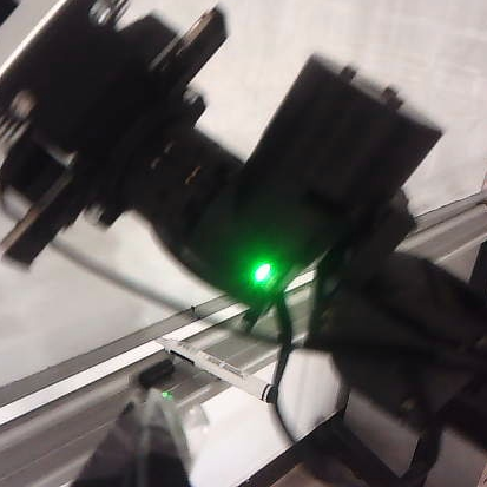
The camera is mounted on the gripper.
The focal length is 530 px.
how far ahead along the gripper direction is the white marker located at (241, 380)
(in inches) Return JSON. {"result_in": 10.7}
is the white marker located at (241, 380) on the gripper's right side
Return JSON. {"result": true}
